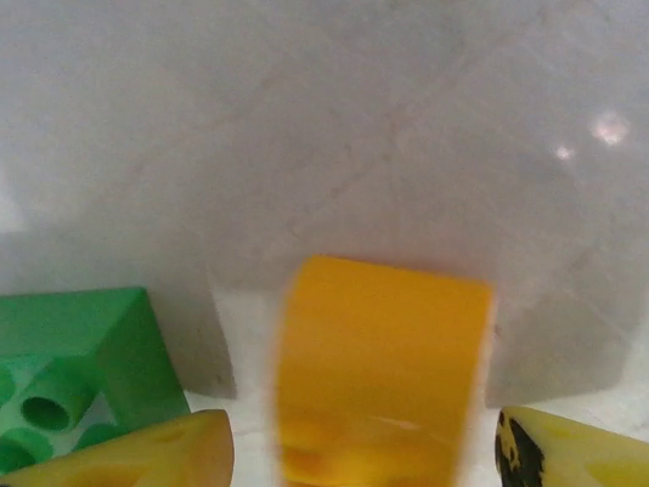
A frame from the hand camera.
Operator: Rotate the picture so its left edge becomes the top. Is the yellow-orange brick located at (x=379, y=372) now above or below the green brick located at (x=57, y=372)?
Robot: below
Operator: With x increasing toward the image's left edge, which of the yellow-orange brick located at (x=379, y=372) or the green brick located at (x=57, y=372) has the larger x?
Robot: the green brick
